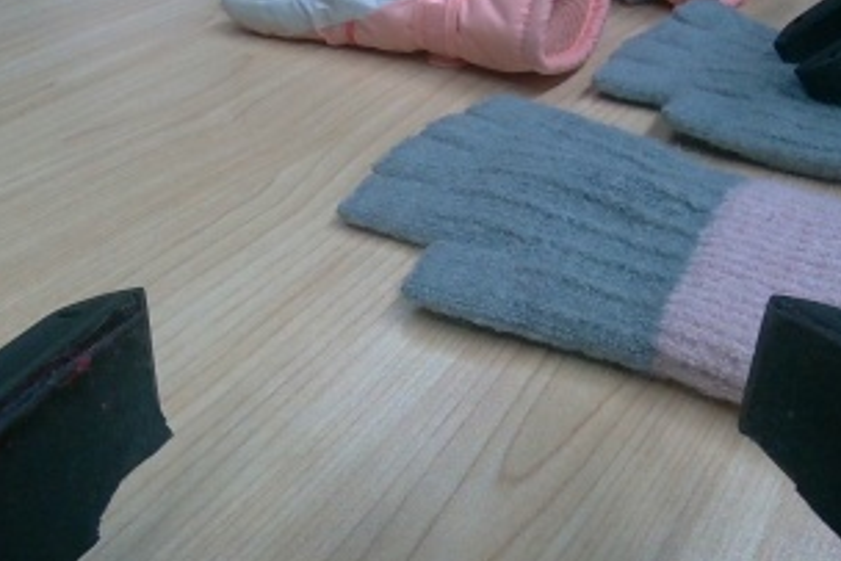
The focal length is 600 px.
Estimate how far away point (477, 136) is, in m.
0.214
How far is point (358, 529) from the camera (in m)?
0.126
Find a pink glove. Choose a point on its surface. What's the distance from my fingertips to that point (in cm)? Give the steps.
Where the fingertips would meet: pixel (443, 333), depth ≈ 11.4 cm
Pink glove: pixel (504, 15), depth ≈ 23.8 cm
Forward = object depth - fingertip depth = 23.8 - 11.4 = 12.4 cm
Right of the fingertips ≈ 3.5 cm
Down from the fingertips ≈ -11.8 cm
Total distance = √(forward² + right² + down²) = √(12.4² + 3.5² + (-11.8)²) = 17.5 cm
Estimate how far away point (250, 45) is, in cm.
31.0
